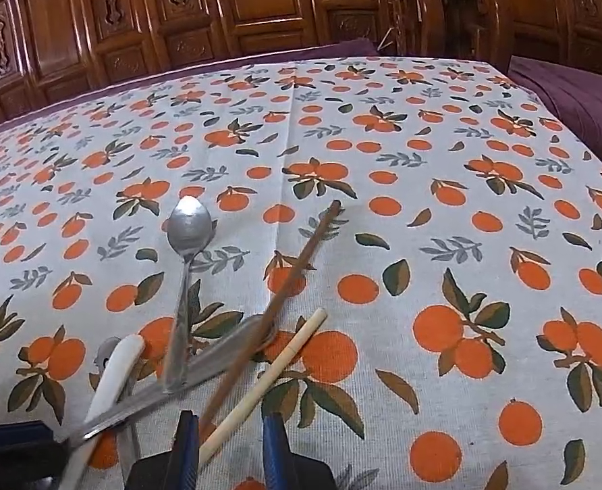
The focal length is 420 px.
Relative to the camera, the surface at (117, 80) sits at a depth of 1191mm.
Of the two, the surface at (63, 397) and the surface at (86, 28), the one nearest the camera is the surface at (63, 397).
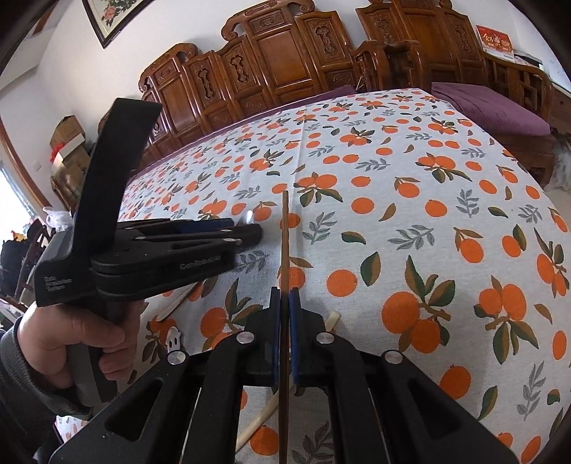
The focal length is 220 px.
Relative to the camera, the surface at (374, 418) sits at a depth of 41mm.
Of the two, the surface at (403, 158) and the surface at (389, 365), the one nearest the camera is the surface at (389, 365).
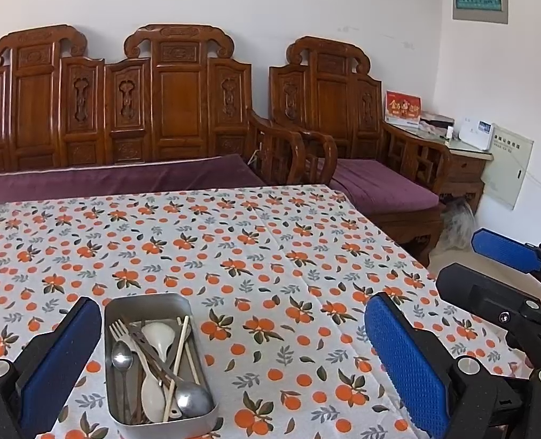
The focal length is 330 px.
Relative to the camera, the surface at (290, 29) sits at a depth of 1512mm.
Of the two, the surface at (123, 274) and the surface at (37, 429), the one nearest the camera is the surface at (37, 429).
